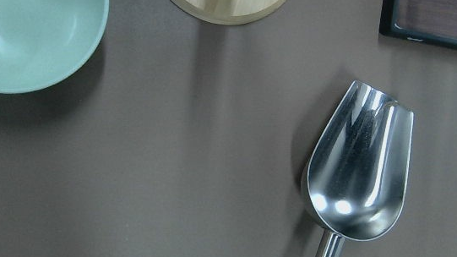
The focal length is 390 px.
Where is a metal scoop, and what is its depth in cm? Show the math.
Position in the image: (359, 170)
Edges: (307, 208), (395, 222)
Span in the image = sqrt((395 - 307)^2 + (222 - 208)^2) = 89 px
Actual span ≈ 8.1 cm
Distance from the camera = focal length * actual span / span in the image = 390 * 8.1 / 89 = 35.5 cm
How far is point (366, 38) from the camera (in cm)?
37.8
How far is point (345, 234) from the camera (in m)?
0.329
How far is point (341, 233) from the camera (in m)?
0.327
